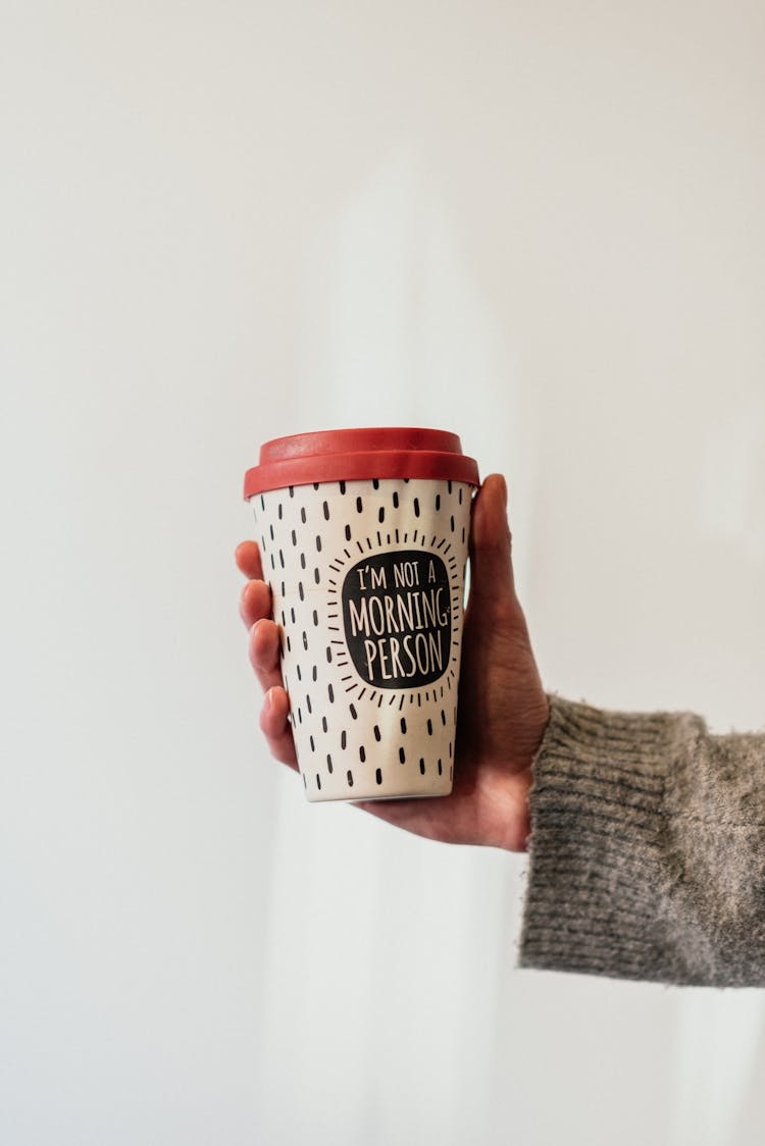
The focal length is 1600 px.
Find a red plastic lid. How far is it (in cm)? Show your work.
Position in the image: (359, 459)
Edges: (247, 472), (471, 459)
Apparent size = sqrt((471 - 247)^2 + (472 - 459)^2) = 224 px
Physical size: about 8.7 cm
Depth = focal length * physical size / apparent size = 1600 * 8.7 / 224 = 62.1 cm
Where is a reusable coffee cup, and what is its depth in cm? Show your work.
Position in the image: (368, 603)
Edges: (358, 431), (378, 795)
Apparent size = sqrt((378 - 358)^2 + (795 - 431)^2) = 365 px
Physical size: about 14.3 cm
Depth = focal length * physical size / apparent size = 1600 * 14.3 / 365 = 62.7 cm
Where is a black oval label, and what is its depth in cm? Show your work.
Position in the image: (398, 618)
Edges: (396, 551), (400, 687)
Apparent size = sqrt((400 - 396)^2 + (687 - 551)^2) = 136 px
Physical size: about 5.4 cm
Depth = focal length * physical size / apparent size = 1600 * 5.4 / 136 = 63.5 cm
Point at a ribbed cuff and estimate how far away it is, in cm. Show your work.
Position in the image: (604, 847)
Edges: (601, 710), (604, 973)
Apparent size = sqrt((604 - 601)^2 + (973 - 710)^2) = 263 px
Physical size: about 11.5 cm
Depth = focal length * physical size / apparent size = 1600 * 11.5 / 263 = 70.0 cm
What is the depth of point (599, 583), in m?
0.912
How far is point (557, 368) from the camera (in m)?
0.904
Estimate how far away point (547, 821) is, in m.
0.691
